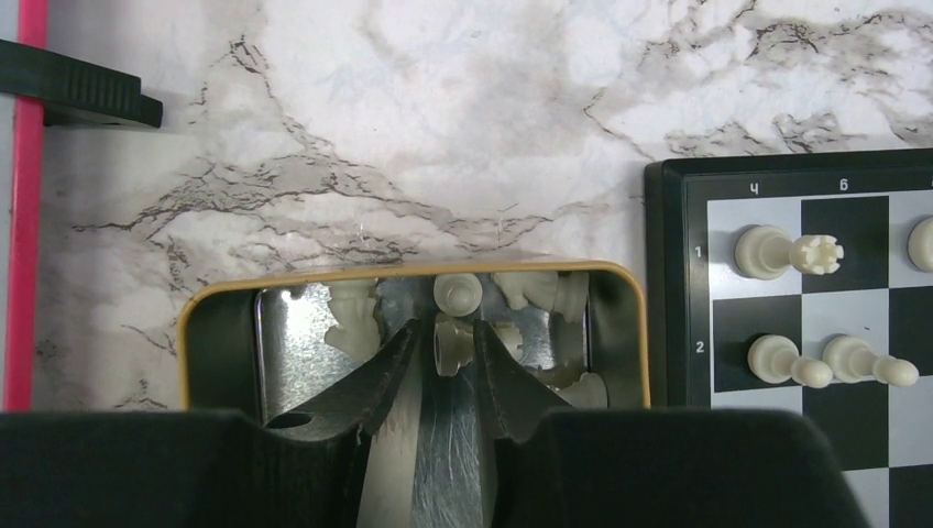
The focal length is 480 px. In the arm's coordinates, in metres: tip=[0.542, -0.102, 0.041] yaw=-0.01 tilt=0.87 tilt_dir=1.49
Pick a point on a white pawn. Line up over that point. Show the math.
White pawn: at (779, 365)
Spot straight below the gripper: (446, 326)
Offset right in the picture ≈ 0.106 m
Offset up in the picture ≈ -0.011 m
Picture right, in the arm's axes = (cos(yaw), sin(yaw)) = (cos(-0.01), sin(-0.01)) = (1.000, -0.010)
Picture up, in the arm's axes = (-sin(yaw), cos(yaw)) = (0.010, 1.000)
Move = offset right × picture right + offset up × picture up = 0.106 × (1.000, -0.010) + (-0.011) × (0.010, 1.000) = (0.106, -0.012) m
Target = tip + move = (0.542, -0.102) + (0.106, -0.012) = (0.648, -0.114) m
Distance to move = √(0.106² + (-0.012)²) = 0.107 m
Lined up to begin with (within 0.02 m)? 0.107 ≥ 0.02, so no
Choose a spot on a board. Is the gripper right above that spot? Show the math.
Board: at (853, 197)
Spot straight below the gripper: (446, 326)
Offset right in the picture ≈ 0.137 m
Offset up in the picture ≈ 0.043 m
Picture right, in the arm's axes = (cos(yaw), sin(yaw)) = (cos(-0.01), sin(-0.01)) = (1.000, -0.010)
Picture up, in the arm's axes = (-sin(yaw), cos(yaw)) = (0.010, 1.000)
Move = offset right × picture right + offset up × picture up = 0.137 × (1.000, -0.010) + 0.043 × (0.010, 1.000) = (0.137, 0.042) m
Target = tip + move = (0.542, -0.102) + (0.137, 0.042) = (0.679, -0.060) m
Distance to move = √(0.137² + 0.042²) = 0.143 m
Lined up (within 0.02 m)? 0.143 ≥ 0.02, so no
